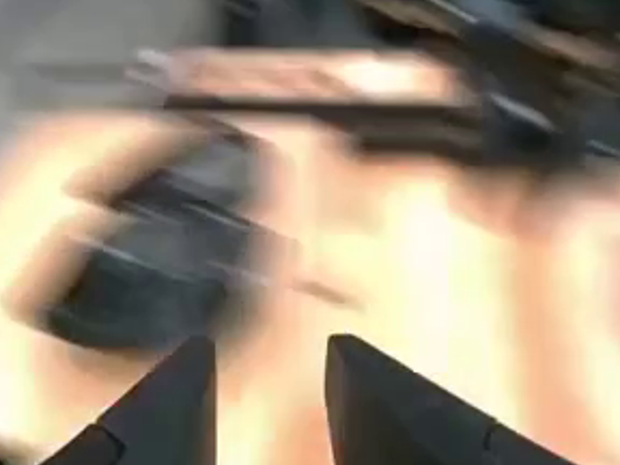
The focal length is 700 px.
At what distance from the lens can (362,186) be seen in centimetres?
63.0

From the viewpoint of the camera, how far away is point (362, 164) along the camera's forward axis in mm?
656

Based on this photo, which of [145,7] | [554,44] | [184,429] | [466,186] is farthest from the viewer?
[145,7]

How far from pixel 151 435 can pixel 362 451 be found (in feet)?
0.102

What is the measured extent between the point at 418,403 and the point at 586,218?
0.549m

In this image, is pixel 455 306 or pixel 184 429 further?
pixel 455 306

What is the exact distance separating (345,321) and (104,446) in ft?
1.464

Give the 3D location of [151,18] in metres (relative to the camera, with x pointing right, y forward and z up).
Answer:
(-0.651, 2.811, 0.876)

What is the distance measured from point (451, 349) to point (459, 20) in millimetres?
250

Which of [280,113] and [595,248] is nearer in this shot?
[595,248]

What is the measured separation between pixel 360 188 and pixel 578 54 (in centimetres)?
33.1

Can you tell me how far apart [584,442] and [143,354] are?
0.287 metres

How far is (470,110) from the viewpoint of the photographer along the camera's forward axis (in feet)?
2.247

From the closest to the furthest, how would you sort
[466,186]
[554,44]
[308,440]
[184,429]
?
[184,429] → [554,44] → [308,440] → [466,186]

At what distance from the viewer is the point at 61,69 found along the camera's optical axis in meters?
2.510

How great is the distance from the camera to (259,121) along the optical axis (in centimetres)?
69.9

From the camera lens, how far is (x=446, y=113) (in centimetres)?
68.7

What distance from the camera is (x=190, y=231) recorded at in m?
0.315

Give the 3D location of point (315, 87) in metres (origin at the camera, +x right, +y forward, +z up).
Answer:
(0.003, 0.758, 0.155)

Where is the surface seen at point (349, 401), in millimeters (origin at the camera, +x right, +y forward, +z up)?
(5, 93, -22)

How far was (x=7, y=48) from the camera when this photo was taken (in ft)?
8.729

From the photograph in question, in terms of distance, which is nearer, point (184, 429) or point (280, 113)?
point (184, 429)

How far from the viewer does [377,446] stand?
0.084 metres
